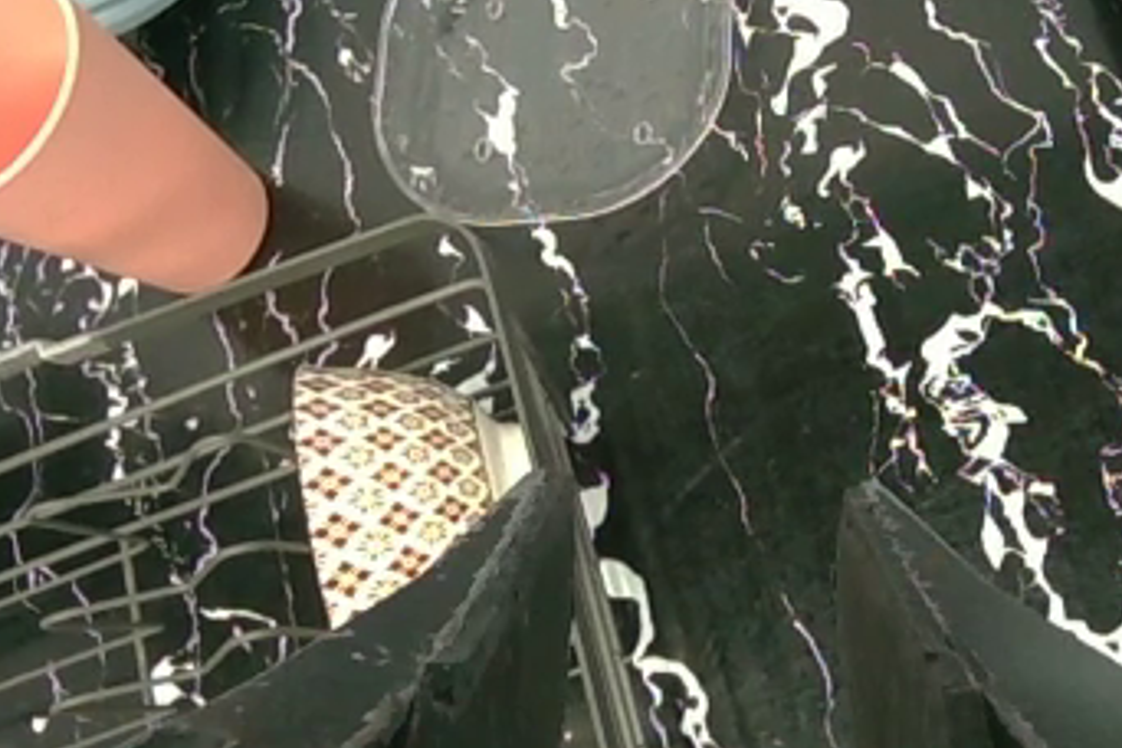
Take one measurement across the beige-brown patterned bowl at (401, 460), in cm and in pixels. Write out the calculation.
Physical size ≈ 6.5 cm
Opposite edges: (303, 500), (526, 459)
Apparent size = √((526 − 303)² + (500 − 459)²) = 227 px
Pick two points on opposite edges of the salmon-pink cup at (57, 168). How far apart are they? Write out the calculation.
Physical size ≈ 8.0 cm
Opposite edges: (33, 249), (101, 29)
Apparent size = √((101 − 33)² + (249 − 29)²) = 230 px
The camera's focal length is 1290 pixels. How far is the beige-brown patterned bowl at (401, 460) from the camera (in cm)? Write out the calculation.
Distance = focal length × physical size ÷ apparent size = 1290 × 6.5 ÷ 227 = 36.9 cm
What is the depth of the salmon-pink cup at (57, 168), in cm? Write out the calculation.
Distance = focal length × physical size ÷ apparent size = 1290 × 8.0 ÷ 230 = 44.9 cm
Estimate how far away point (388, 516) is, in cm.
36.4
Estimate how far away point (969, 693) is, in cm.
8.5
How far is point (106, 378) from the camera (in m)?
0.521
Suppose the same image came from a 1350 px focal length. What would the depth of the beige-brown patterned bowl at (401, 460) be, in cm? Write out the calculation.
Distance = focal length × physical size ÷ apparent size = 1350 × 6.5 ÷ 227 = 38.7 cm
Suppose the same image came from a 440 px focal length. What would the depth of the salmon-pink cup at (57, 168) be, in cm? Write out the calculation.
Distance = focal length × physical size ÷ apparent size = 440 × 8.0 ÷ 230 = 15.3 cm
